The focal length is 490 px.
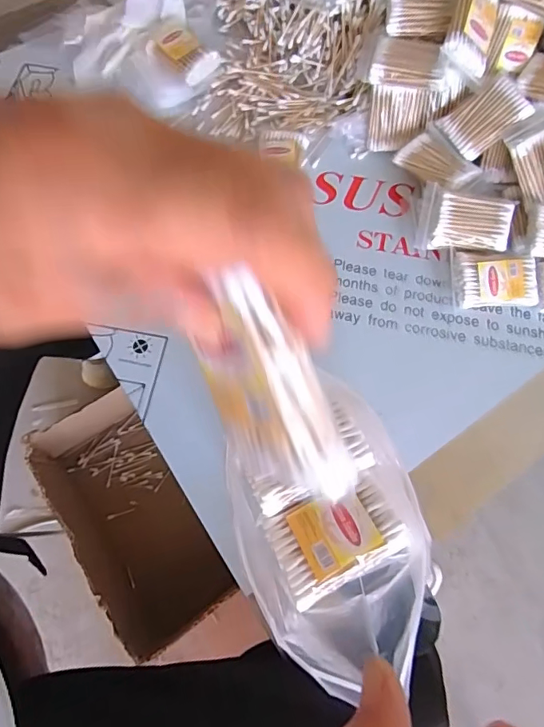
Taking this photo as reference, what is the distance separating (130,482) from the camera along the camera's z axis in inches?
33.86

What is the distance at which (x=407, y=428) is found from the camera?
447 mm

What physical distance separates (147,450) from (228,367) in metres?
0.769

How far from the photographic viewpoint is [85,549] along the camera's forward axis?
83.2 centimetres

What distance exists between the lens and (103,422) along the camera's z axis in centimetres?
80.4

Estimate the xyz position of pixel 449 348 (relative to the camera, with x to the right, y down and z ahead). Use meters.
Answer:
(0.175, -0.016, 0.475)

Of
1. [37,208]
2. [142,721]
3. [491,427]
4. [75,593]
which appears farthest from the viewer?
[75,593]

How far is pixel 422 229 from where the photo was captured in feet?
1.558

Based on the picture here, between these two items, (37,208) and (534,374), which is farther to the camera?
(534,374)

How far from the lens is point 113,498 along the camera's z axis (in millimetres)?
851

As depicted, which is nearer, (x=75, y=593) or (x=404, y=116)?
(x=404, y=116)

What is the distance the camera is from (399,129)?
0.521m

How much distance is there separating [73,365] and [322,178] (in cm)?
58.2

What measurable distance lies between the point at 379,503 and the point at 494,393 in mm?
228

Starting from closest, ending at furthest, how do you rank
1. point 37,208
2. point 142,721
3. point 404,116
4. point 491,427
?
point 37,208, point 142,721, point 491,427, point 404,116

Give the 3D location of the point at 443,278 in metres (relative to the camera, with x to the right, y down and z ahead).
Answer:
(0.178, -0.088, 0.494)

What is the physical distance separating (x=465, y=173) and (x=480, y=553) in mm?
648

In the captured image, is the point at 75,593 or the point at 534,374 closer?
the point at 534,374

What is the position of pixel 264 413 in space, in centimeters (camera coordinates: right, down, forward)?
(-0.2, 1.5, 14.9)

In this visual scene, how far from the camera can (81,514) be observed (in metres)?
0.848

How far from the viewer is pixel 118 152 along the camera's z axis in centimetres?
9.7

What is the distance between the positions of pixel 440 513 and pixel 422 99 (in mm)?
409

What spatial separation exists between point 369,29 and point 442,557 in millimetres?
791
